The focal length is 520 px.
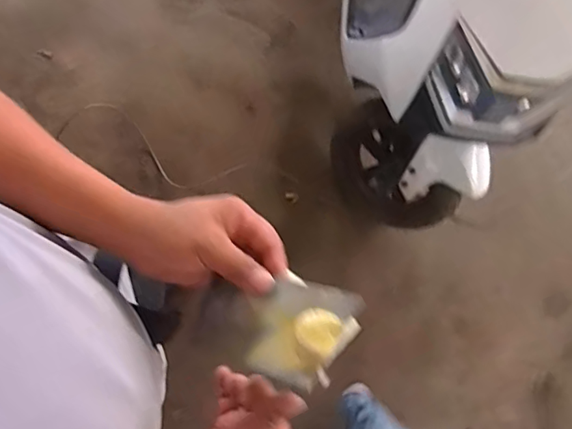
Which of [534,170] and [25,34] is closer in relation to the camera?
[25,34]

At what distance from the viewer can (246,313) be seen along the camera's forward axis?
0.426 m

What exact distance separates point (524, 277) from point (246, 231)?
1.407 meters

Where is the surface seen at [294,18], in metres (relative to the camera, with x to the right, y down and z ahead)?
(0.023, -0.656, 1.758)

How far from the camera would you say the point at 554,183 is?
1697 millimetres

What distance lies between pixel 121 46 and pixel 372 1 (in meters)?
0.777

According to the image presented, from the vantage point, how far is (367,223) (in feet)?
5.249

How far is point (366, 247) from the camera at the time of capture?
1607 millimetres

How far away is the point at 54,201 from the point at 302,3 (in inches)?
61.07

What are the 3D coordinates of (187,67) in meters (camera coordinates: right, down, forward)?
(-0.321, -0.477, 1.652)

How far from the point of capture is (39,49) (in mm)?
1538

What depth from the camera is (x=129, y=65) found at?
1621 mm

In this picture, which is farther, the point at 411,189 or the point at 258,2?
the point at 258,2

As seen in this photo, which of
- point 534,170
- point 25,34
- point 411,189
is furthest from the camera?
point 534,170

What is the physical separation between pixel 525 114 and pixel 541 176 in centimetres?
62.8

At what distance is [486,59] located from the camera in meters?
1.029

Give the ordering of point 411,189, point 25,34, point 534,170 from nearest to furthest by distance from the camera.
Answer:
point 411,189
point 25,34
point 534,170

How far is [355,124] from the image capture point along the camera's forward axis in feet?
5.014

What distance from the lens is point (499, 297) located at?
63.55 inches

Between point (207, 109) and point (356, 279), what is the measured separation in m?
0.707

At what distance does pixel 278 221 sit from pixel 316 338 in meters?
1.240

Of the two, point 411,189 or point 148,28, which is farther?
point 148,28

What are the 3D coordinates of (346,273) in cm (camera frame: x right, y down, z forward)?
(17.8, 18.1, 161.1)
